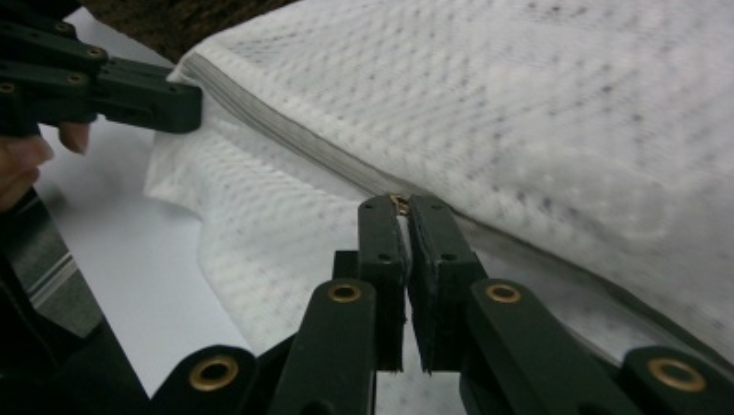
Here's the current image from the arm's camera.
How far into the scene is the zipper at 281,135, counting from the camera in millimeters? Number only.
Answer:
159
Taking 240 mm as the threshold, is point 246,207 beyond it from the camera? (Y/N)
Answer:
N
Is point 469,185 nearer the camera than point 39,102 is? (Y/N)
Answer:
Y
